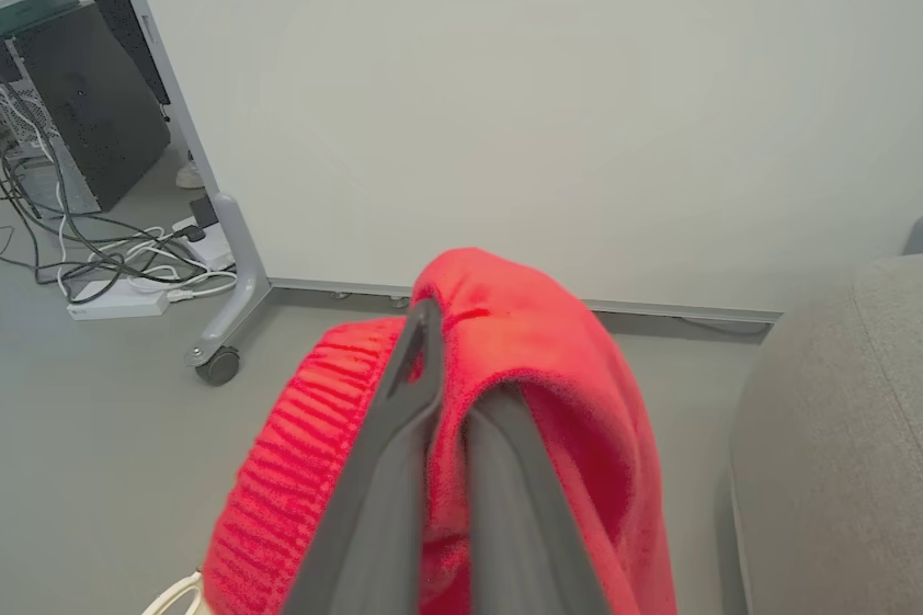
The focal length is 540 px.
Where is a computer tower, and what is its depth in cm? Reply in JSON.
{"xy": [63, 63], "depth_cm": 131.9}
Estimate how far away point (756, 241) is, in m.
0.68
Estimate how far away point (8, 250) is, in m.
1.32
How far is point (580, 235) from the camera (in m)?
0.74
